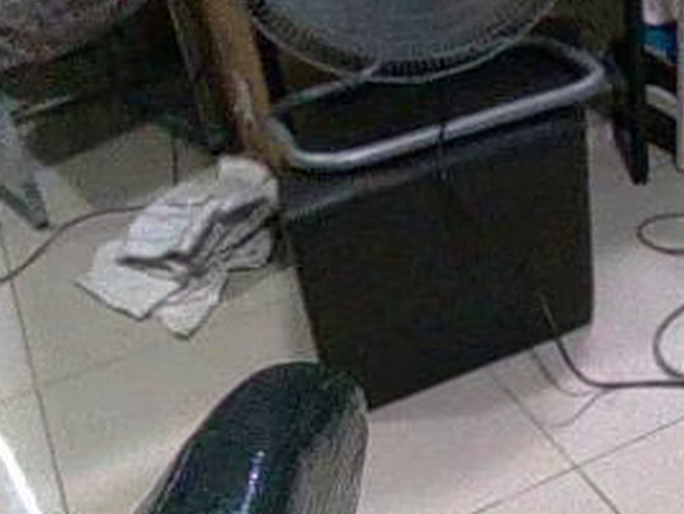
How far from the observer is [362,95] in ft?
4.214

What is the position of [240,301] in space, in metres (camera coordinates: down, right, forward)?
(0.066, -0.143, 1.545)

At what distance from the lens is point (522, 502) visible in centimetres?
112.6

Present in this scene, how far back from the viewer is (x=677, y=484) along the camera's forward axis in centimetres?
110.0

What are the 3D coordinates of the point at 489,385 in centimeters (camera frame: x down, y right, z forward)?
(16.2, 18.6, 129.6)

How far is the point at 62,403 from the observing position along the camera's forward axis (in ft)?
4.692

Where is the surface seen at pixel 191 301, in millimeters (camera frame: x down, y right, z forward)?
(66, -211, 1550)

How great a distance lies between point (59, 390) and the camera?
4.765ft

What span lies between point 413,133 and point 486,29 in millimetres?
157

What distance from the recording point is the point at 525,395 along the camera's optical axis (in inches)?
49.80

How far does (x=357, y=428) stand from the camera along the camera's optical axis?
0.350 ft

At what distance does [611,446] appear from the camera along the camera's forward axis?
1.167 m

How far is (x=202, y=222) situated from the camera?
5.135 feet
